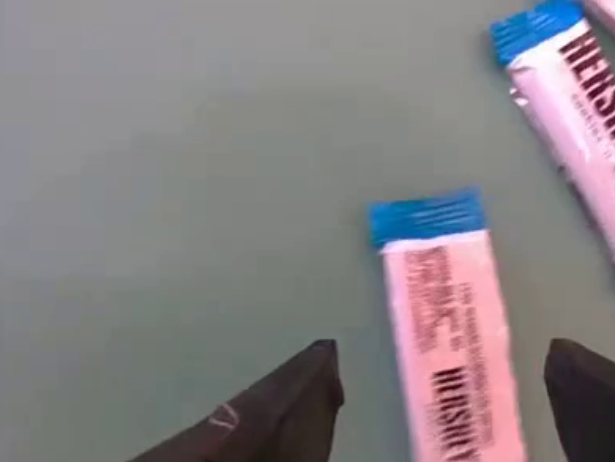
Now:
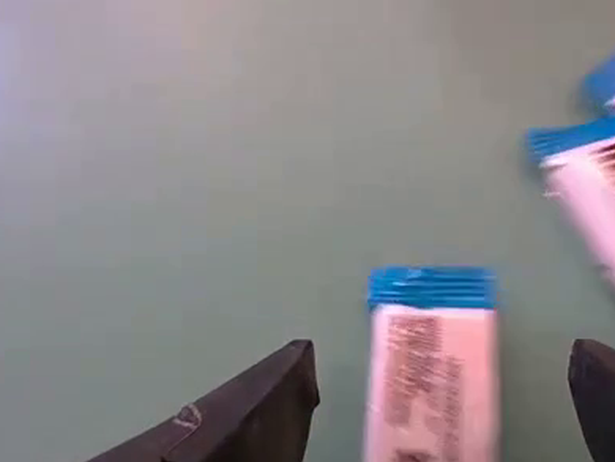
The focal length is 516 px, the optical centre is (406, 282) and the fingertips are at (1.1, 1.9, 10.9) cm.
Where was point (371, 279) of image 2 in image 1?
[372, 216]
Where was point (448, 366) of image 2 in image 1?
[460, 290]
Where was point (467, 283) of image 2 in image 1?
[460, 206]
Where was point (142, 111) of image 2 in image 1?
out of view
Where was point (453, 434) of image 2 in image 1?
[475, 347]
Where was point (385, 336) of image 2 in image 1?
[401, 274]
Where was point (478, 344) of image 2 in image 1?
[481, 264]
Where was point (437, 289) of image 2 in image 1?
[435, 216]
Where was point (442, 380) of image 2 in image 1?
[458, 303]
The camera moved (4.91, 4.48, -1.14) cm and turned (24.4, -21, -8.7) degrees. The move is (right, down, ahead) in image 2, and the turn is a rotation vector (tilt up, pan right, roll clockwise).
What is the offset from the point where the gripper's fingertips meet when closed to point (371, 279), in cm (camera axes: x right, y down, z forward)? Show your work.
In image 1: (372, 216)
Lens distortion: small
With the camera's turn undone = (372, 216) rotated by (-24.4, 21, 8.7) degrees = (564, 456)
Disparity in x = 564 − 371 = 193 px
Pixels from centre = 564 − 406 = 158 px
Depth = (focal length × move right − pixels from centre × move ahead) / disparity = (516 × 4.91 − 158 × (-1.14)) / 193 = (2533.56 − (-180.12)) / 193 = 2713.68 / 193 = 14.1 cm
Right of the camera = (x − centre x) × depth / focal length = (371 − 406) × 14.1 / 516 = -1.0 cm
Down from the camera = (y − centre y) × depth / focal length = (279 − 282) × 14.1 / 516 = -0.1 cm
Offset = (right, down, depth) − fingertips = (-1.0, -0.1, 14.1) − (1.1, 1.9, 10.9) = (-2.1, -2.0, 3.2) cm
Between the fingers? no
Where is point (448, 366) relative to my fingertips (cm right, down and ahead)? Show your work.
In image 1: (460, 290)
Lens distortion: small
With the camera's turn undone = (460, 290) rotated by (-24.4, 21, 8.7) degrees = (669, 572)
Disparity in x = 669 − 448 = 221 px
Pixels from centre = 669 − 406 = 263 px
Depth = (focal length × move right − pixels from centre × move ahead) / disparity = (516 × 4.91 − 263 × (-1.14)) / 221 = (2533.56 − (-299.82)) / 221 = 2833.38 / 221 = 12.8 cm
Right of the camera = (x − centre x) × depth / focal length = (448 − 406) × 12.8 / 516 = 1.0 cm
Down from the camera = (y − centre y) × depth / focal length = (366 − 282) × 12.8 / 516 = 2.1 cm
Offset = (right, down, depth) − fingertips = (1.0, 2.1, 12.8) − (1.1, 1.9, 10.9) = (-0.1, 0.2, 1.9) cm
Between the fingers? no
